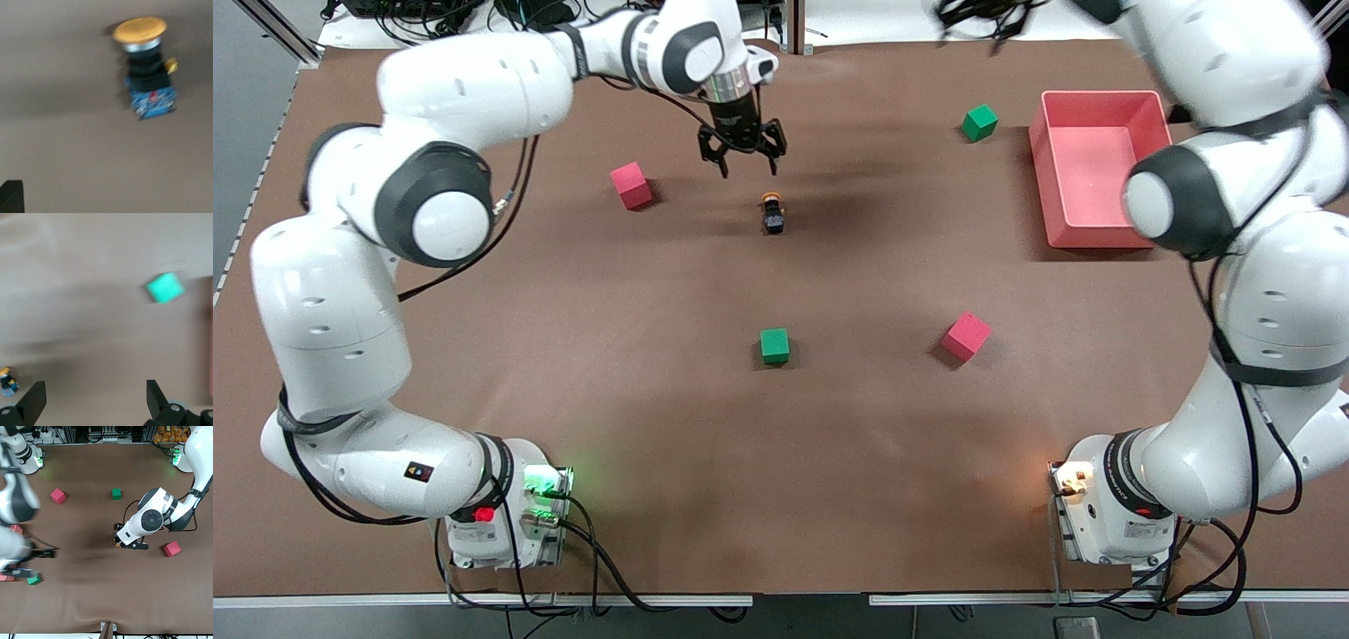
The surface at (185, 45) is it farther from camera than the surface at (180, 203)?
(1) No (2) Yes
Answer: 1
Let me know the depth of the surface at (114, 104).
(1) 11.8 inches (2) 5.7 inches (3) 2.7 inches
Answer: 1
Which is at a greater distance from the camera, the surface at (150, 107) or the surface at (128, 198)?
(1) the surface at (128, 198) (2) the surface at (150, 107)
Answer: 1
Is it more than 20 inches from the camera to the button @ (143, 67)?
(1) Yes (2) No
Answer: 2
